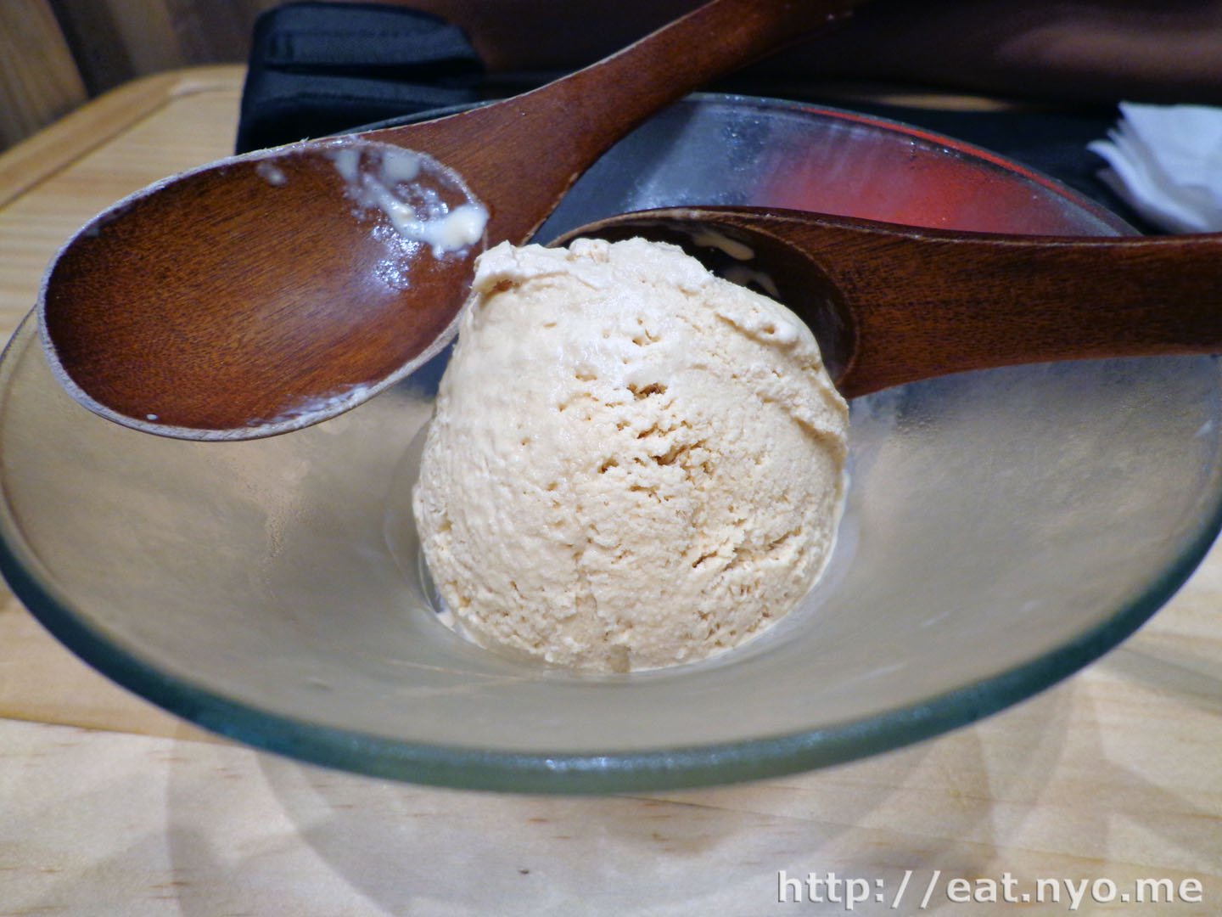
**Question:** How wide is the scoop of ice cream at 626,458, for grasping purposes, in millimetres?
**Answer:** Approximately 54 mm.

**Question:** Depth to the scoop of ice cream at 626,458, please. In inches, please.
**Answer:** 5.9 in.

